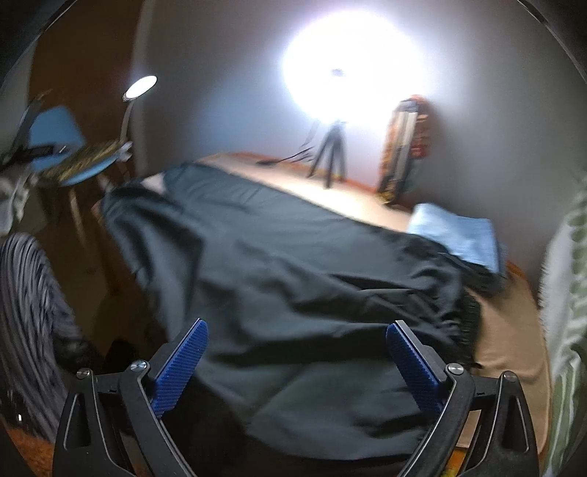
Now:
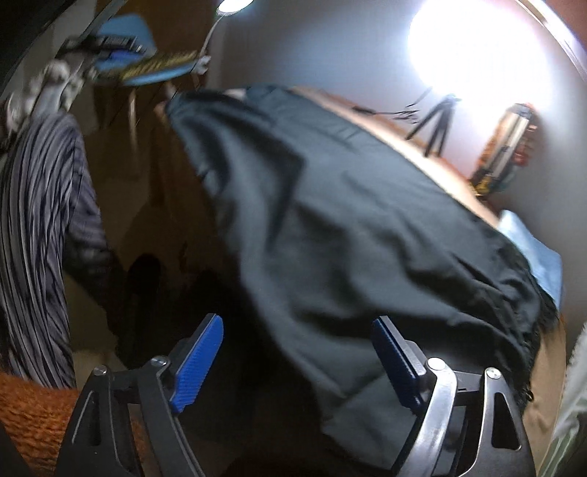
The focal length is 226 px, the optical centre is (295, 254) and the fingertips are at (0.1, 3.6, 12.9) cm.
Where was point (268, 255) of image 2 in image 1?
[186, 323]
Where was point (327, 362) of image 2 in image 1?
[237, 385]
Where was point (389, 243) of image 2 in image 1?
[273, 289]
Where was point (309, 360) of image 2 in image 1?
[224, 386]
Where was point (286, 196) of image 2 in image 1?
[193, 276]
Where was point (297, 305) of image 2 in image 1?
[209, 352]
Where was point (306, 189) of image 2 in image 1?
[205, 266]
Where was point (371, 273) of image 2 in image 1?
[258, 316]
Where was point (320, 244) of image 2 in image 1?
[218, 306]
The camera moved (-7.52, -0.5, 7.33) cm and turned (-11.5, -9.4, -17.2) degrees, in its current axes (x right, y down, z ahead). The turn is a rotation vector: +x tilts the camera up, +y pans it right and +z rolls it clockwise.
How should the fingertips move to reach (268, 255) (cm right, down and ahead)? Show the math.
Same point in image 1: (186, 323)
Lens distortion: too large to triangulate
Depth ≈ 18.6 cm
Right of the camera = (x - centre x) * depth / focal length = (268 - 295) * 18.6 / 226 = -2.2 cm
Down from the camera = (y - centre y) * depth / focal length = (255 - 254) * 18.6 / 226 = 0.1 cm
From the fingertips = (right, down, depth) - fingertips = (-2.2, 0.1, 18.6) - (0.1, 3.6, 12.9) = (-2.3, -3.5, 5.7) cm
Would closing now pinch that exact spot? no
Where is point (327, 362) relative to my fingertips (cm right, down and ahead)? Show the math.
Same point in image 1: (237, 385)
Lens distortion: too large to triangulate
Depth ≈ 14.1 cm
Right of the camera ≈ 2.2 cm
Down from the camera ≈ 7.4 cm
From the fingertips = (right, down, depth) - fingertips = (2.2, 7.4, 14.1) - (0.1, 3.6, 12.9) = (2.1, 3.8, 1.2) cm
Would closing now pinch that exact spot? no
